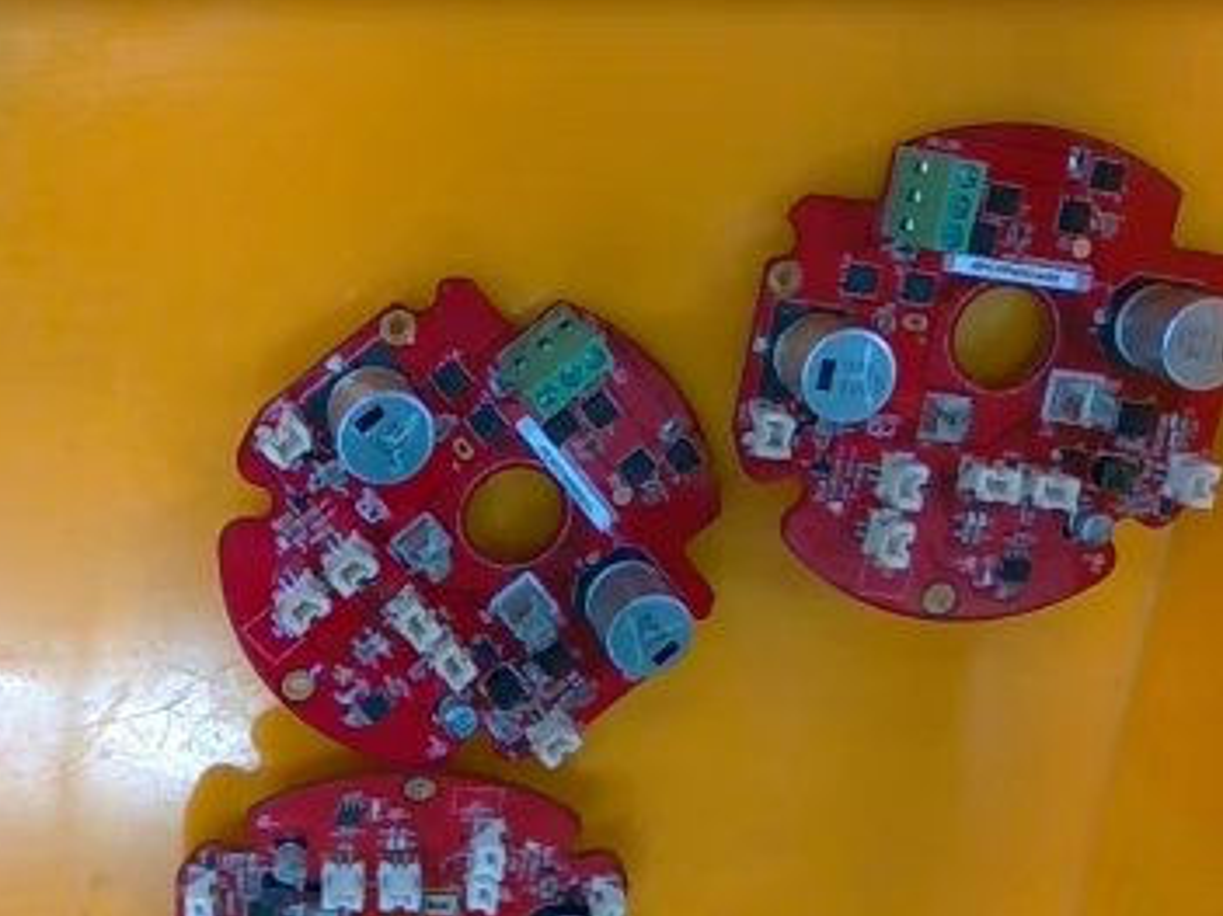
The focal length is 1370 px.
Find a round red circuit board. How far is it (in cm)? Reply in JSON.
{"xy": [322, 868], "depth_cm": 26.9}
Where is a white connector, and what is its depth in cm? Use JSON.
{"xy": [900, 482], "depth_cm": 23.8}
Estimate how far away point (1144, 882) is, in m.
0.281
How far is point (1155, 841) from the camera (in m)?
0.278
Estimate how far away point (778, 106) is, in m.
0.231
